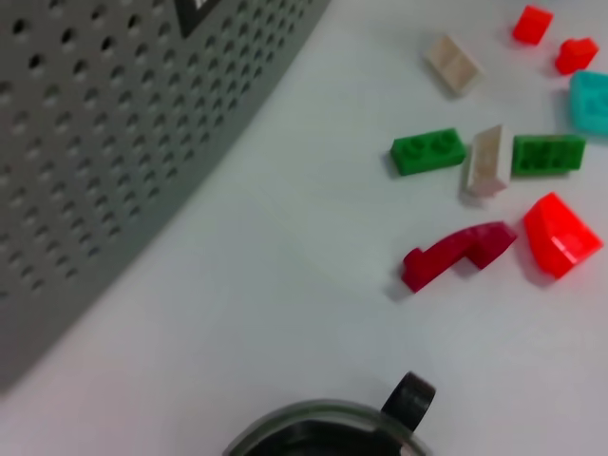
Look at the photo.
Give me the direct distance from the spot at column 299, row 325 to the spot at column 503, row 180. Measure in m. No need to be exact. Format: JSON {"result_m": 0.11}
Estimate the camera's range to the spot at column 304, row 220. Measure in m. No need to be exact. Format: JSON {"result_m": 0.26}
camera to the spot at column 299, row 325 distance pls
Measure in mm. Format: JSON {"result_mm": 235}
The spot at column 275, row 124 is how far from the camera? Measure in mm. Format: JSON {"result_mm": 284}
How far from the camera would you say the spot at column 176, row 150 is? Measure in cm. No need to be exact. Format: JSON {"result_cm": 21}
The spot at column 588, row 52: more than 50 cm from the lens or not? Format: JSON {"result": false}
